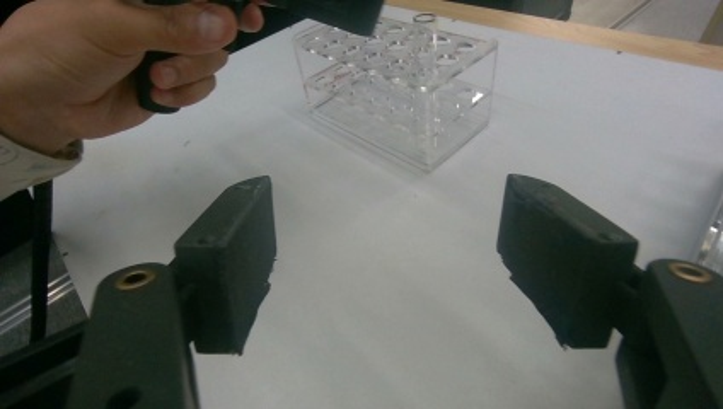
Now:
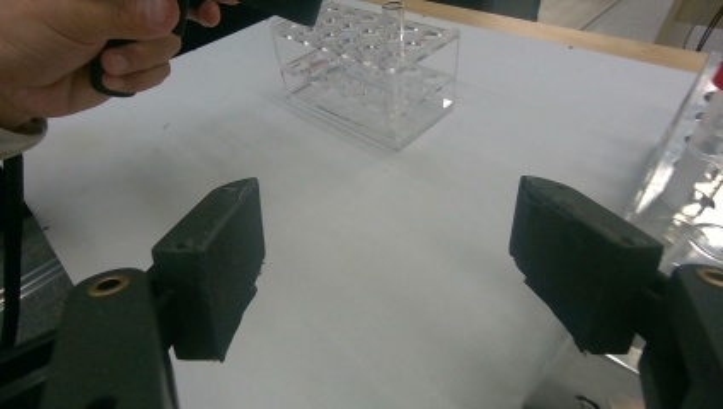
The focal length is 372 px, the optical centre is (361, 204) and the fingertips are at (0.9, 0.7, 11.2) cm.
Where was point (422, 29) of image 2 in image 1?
[455, 40]
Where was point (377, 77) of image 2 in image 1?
[406, 93]
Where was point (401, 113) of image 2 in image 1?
[432, 133]
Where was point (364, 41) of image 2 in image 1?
[392, 55]
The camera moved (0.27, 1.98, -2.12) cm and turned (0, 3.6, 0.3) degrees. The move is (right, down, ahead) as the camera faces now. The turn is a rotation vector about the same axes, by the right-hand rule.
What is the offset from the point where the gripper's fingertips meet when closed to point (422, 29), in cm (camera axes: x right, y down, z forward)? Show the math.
In image 1: (455, 40)
Lens distortion: small
With the camera's turn undone = (455, 40) rotated by (0, -3.6, -0.3) degrees = (430, 42)
Shift in y = 42 - 29 = 13 px
Pixels from centre = 42 - 204 = -162 px
Depth = (focal length * move down - pixels from centre * move ahead) / shift = (372 * 1.98 - (-162) * (-2.12)) / 13 = (736.56 - 343.44) / 13 = 393.12 / 13 = 30.2 cm
Right of the camera = (x - centre x) * depth / focal length = (422 - 361) * 30.2 / 372 = 5.0 cm
Down from the camera = (y - centre y) * depth / focal length = (29 - 204) * 30.2 / 372 = -14.2 cm
From the fingertips = (right, down, depth) - fingertips = (5.0, -14.2, 30.2) - (0.9, 0.7, 11.2) = (4.1, -14.9, 19.0) cm
Between the fingers? no
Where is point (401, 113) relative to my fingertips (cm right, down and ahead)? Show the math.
In image 1: (432, 133)
Lens distortion: small
With the camera's turn undone = (432, 133) rotated by (0, -3.6, -0.3) degrees = (408, 133)
Shift in y = 133 - 113 = 20 px
Pixels from centre = 133 - 204 = -71 px
Depth = (focal length * move down - pixels from centre * move ahead) / shift = (372 * 1.98 - (-71) * (-2.12)) / 20 = (736.56 - 150.52) / 20 = 586.04 / 20 = 29.3 cm
Right of the camera = (x - centre x) * depth / focal length = (401 - 361) * 29.3 / 372 = 3.2 cm
Down from the camera = (y - centre y) * depth / focal length = (113 - 204) * 29.3 / 372 = -7.2 cm
From the fingertips = (right, down, depth) - fingertips = (3.2, -7.2, 29.3) - (0.9, 0.7, 11.2) = (2.3, -7.9, 18.1) cm
Between the fingers? no
